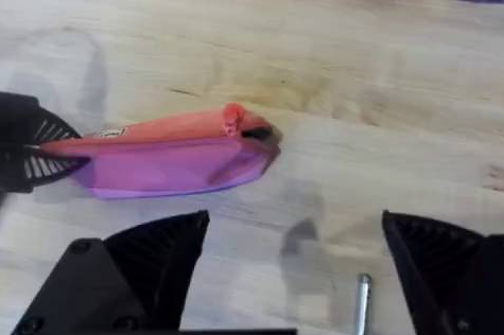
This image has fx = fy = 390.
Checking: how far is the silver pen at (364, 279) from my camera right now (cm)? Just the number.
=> 40.5
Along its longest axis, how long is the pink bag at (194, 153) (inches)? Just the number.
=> 8.5
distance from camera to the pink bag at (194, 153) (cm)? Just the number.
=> 37.1
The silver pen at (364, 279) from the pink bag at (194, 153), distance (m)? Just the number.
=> 0.215
